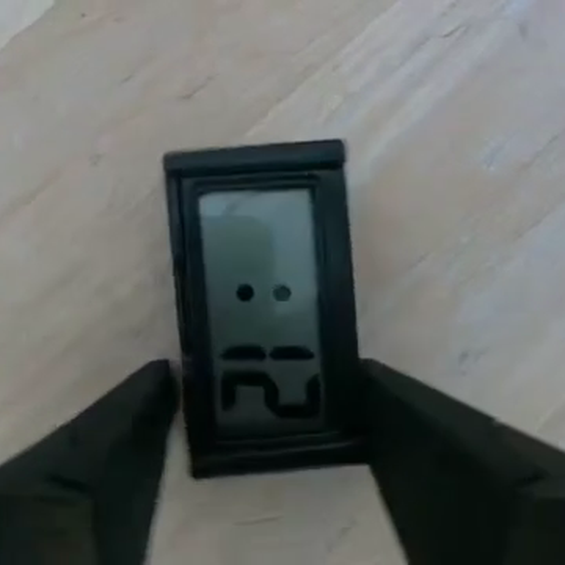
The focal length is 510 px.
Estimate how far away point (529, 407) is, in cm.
11.8
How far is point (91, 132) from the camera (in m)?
0.112
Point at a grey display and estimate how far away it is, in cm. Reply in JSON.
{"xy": [264, 306], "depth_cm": 9.2}
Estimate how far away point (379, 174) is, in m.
0.114
